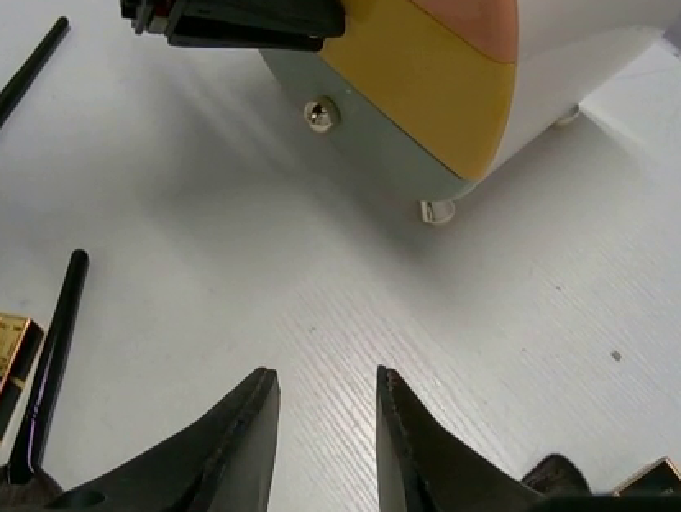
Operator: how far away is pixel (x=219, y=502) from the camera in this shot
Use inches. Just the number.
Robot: 3.4
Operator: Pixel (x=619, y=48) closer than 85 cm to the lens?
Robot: yes
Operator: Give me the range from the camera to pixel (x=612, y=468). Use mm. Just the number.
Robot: 353
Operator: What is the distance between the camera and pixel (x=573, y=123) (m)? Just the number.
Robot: 0.475
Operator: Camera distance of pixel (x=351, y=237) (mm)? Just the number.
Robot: 433
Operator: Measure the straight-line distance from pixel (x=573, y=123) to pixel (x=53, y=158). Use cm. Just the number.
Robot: 37.8
